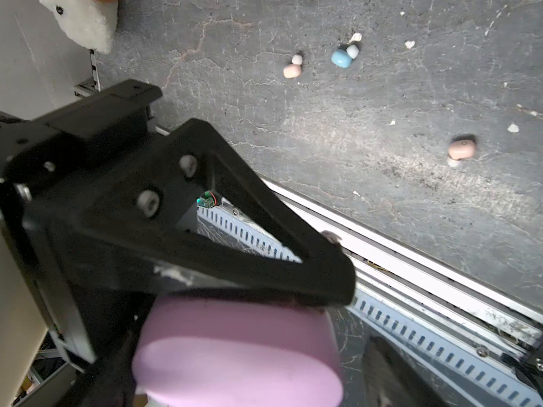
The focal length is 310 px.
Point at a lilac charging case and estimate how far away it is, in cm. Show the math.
Pixel: (229, 361)
Edge pixels: (135, 351), (340, 371)
Size in the image = √((340 − 135)² + (371 − 351)²) = 206 px
Real size ≈ 5.3 cm
Depth = focal length × real size ÷ size in the image = 310 × 5.3 ÷ 206 = 8.0 cm
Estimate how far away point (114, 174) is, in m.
0.089
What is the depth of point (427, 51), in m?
0.288
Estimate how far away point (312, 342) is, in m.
0.079
